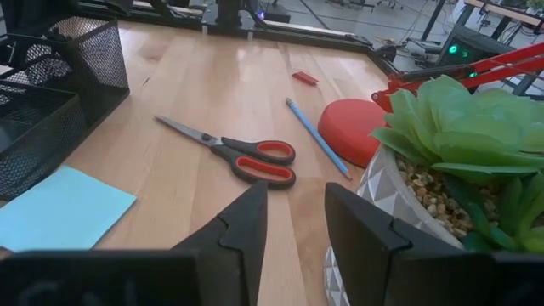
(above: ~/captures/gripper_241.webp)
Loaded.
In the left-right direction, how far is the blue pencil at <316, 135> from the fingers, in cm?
5.0 right
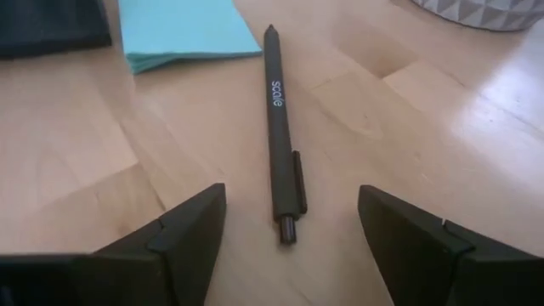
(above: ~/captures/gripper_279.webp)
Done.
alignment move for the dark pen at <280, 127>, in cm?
0.6 left, then 2.3 up
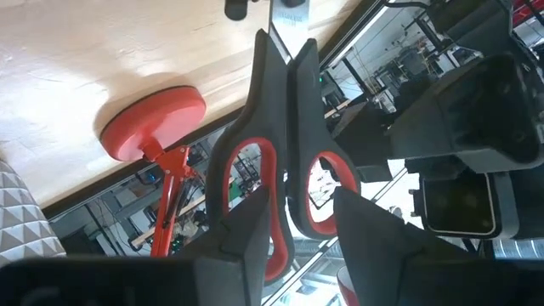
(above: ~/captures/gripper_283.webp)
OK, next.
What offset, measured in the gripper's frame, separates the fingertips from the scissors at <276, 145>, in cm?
0.8 left, then 1.9 up, then 1.1 forward
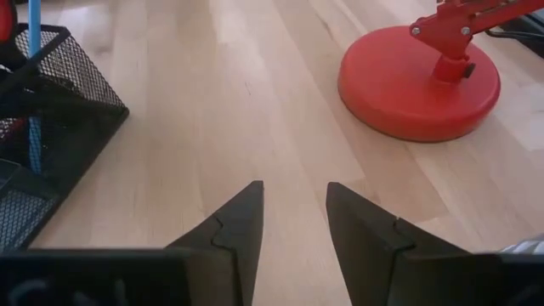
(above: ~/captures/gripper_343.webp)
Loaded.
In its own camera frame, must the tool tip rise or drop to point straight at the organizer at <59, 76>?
up
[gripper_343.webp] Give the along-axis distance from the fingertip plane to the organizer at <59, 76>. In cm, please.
13.9
